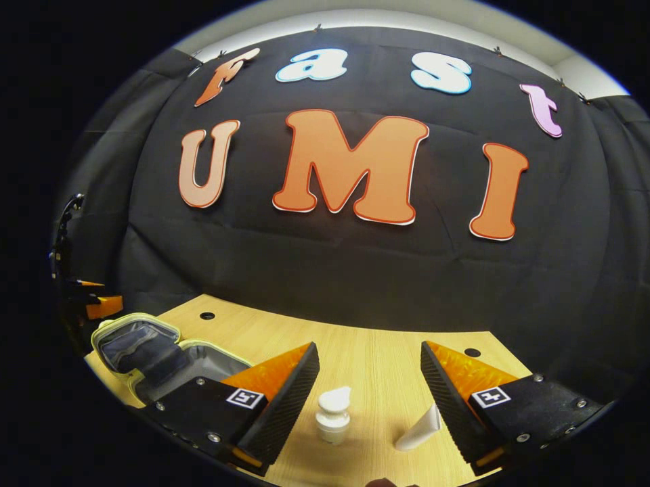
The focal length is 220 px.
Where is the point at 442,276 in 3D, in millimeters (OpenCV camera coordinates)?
(303, 100, 502)

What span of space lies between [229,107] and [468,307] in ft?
3.402

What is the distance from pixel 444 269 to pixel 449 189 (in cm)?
23.4

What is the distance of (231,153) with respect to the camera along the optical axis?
1.767 ft

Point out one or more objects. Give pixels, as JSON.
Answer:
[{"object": "white pump bottle", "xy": [333, 416]}, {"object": "suitcase", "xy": [141, 345]}, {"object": "white tube", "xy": [421, 429]}]

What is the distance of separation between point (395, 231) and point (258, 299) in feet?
1.573

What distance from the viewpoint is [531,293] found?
439mm

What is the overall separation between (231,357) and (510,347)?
0.890m

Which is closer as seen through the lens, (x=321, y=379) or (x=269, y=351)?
(x=321, y=379)

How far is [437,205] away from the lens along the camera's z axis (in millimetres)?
453

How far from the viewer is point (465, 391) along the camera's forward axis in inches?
2.39

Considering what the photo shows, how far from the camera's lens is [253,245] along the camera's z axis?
59.1cm

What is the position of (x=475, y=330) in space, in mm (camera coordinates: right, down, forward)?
(476, 327, 531)

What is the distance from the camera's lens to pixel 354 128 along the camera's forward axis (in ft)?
1.484

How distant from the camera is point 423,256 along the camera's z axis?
1.625 ft

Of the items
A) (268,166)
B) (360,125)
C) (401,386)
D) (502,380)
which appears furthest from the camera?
(268,166)

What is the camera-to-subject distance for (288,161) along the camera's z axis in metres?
0.504

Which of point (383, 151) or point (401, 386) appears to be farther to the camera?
point (383, 151)
